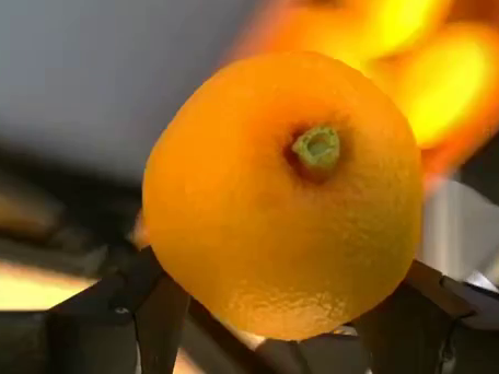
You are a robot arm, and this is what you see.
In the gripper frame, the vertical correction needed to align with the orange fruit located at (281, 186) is 3.5 centimeters up.
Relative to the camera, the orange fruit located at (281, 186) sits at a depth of 5.7 centimeters.
